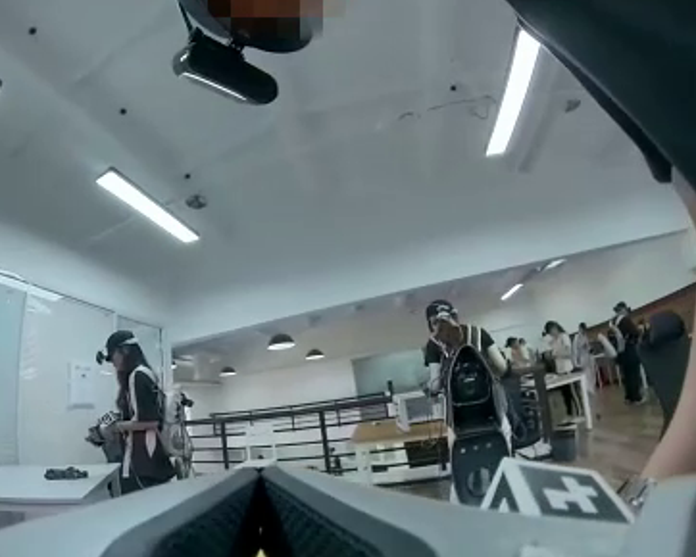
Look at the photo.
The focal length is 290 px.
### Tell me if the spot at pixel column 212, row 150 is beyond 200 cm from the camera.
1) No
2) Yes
2

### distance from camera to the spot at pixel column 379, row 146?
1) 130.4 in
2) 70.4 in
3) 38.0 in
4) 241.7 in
1

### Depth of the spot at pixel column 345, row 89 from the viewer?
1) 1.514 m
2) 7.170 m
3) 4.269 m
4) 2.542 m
4

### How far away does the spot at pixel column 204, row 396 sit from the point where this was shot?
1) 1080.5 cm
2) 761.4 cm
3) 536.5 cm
3

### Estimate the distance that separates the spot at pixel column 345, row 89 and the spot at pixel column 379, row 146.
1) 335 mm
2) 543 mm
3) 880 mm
3

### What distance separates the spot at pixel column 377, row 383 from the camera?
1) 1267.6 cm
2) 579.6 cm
2

